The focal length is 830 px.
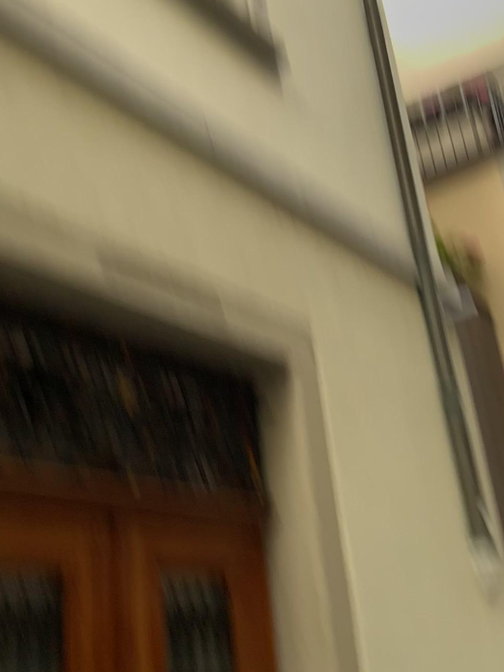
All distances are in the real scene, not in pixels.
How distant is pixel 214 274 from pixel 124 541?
107 cm

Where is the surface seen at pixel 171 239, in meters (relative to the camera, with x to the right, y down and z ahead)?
(-0.30, -0.36, 3.12)

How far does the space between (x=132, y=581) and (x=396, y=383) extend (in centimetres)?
202

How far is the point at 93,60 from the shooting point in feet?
9.85

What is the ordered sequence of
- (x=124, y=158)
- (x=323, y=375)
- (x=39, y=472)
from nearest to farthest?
(x=39, y=472)
(x=124, y=158)
(x=323, y=375)

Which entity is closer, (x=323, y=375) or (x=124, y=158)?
(x=124, y=158)

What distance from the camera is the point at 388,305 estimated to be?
463 centimetres

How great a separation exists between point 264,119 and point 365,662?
250 centimetres

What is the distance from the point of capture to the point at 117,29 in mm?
3227

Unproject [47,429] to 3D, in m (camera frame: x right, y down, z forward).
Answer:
(-0.66, 0.30, 2.66)

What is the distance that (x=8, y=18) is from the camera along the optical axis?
271 cm

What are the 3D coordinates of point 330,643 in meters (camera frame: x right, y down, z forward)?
(0.30, 1.19, 3.27)

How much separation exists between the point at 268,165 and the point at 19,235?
167 centimetres

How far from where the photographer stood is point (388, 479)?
3.99 metres

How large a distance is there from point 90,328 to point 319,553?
1298mm

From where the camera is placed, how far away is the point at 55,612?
2.61 meters

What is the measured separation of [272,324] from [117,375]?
777 millimetres

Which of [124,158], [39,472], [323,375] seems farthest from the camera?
[323,375]

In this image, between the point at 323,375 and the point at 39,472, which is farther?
the point at 323,375

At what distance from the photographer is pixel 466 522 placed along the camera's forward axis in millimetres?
4522

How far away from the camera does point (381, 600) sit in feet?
11.8

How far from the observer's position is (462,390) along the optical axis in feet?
16.3
